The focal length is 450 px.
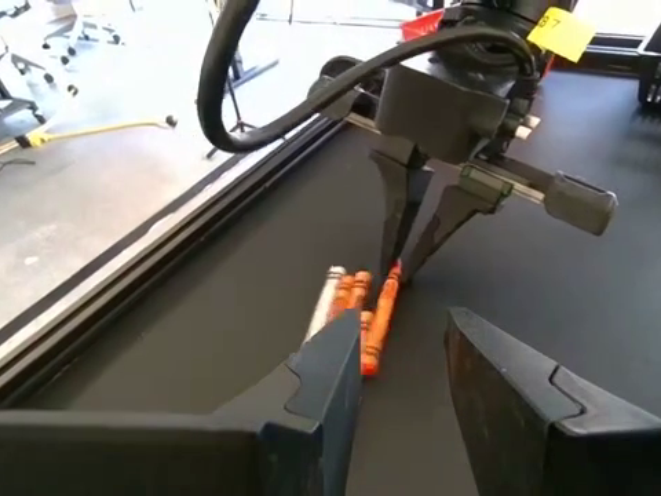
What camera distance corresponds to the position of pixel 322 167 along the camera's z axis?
40.4cm

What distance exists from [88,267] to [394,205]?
68.12 inches

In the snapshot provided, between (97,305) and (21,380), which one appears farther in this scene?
(97,305)

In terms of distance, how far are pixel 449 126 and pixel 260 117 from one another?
7.983ft

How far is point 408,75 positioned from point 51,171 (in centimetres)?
260.7

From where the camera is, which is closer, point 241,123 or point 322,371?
point 322,371

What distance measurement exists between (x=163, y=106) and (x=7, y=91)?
3.208ft

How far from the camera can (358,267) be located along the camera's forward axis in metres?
0.30

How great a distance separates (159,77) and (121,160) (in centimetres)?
112.4

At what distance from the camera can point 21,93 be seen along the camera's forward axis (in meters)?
3.02

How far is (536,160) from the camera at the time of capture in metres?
0.37

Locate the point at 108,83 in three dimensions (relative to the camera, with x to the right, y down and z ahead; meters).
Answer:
(-1.575, -1.167, 3.213)

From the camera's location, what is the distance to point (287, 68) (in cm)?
299.8

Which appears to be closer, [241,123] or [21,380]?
[21,380]

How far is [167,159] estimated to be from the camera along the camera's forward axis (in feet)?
7.48

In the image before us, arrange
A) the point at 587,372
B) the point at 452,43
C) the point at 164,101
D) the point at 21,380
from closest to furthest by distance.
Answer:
the point at 452,43 < the point at 587,372 < the point at 21,380 < the point at 164,101

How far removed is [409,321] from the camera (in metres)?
0.26

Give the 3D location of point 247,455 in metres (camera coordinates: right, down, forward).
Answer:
(-0.007, 0.017, 0.037)

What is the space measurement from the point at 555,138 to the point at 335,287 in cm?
26.4

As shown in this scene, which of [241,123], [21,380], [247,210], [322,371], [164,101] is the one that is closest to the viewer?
[322,371]

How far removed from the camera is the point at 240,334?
0.27 meters

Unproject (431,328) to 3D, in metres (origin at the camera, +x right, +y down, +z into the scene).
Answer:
(0.059, 0.047, 0.258)

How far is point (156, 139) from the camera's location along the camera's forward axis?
8.061 ft
